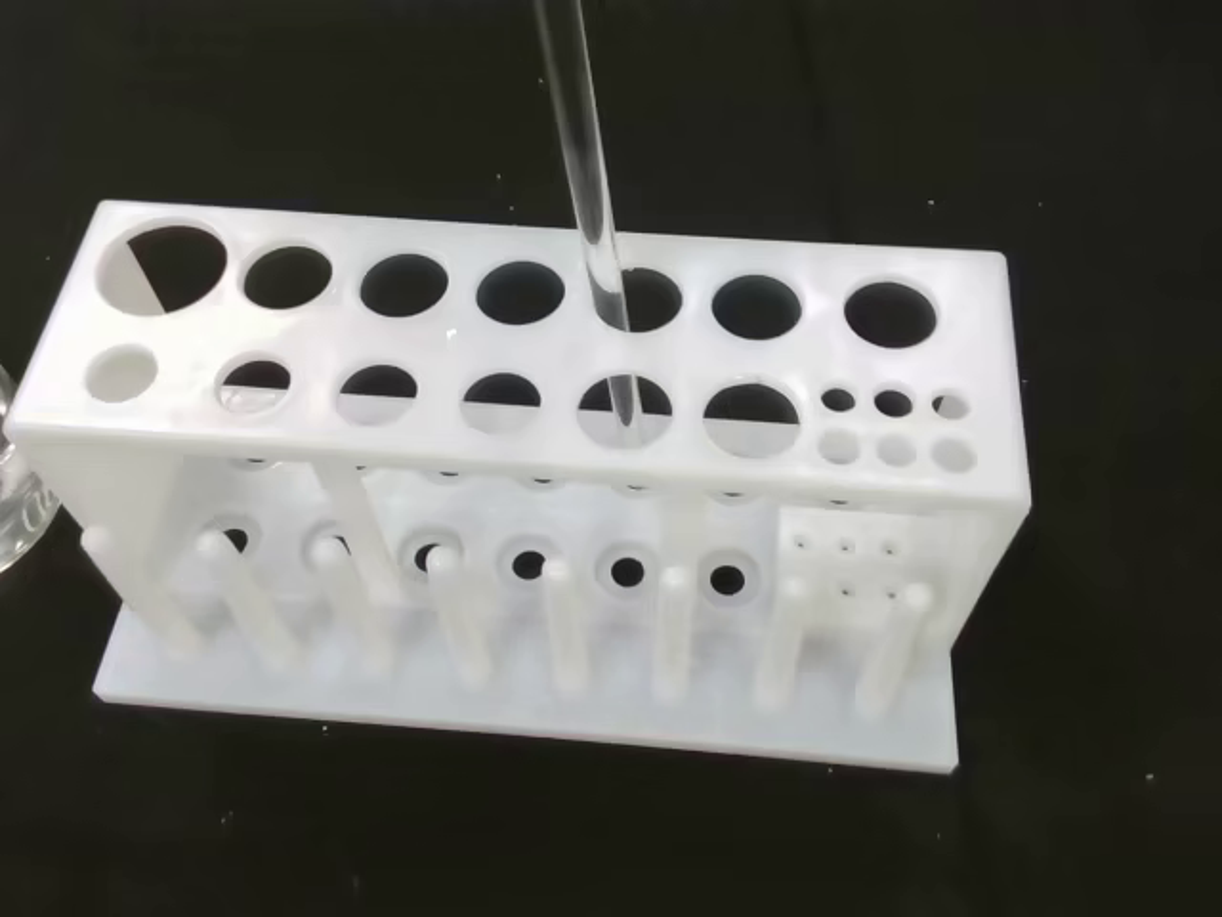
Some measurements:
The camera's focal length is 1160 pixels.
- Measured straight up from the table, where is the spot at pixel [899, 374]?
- 8.9 cm.
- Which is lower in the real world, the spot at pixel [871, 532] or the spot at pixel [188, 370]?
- The spot at pixel [871, 532].
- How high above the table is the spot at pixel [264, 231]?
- 8.8 cm.
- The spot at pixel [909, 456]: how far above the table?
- 8.8 cm.
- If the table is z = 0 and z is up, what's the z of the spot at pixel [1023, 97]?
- 0.0 cm.
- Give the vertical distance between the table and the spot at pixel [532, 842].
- 0.0 cm.
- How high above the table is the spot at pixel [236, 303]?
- 8.8 cm.
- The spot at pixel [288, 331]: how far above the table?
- 8.8 cm.
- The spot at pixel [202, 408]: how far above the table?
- 8.9 cm.
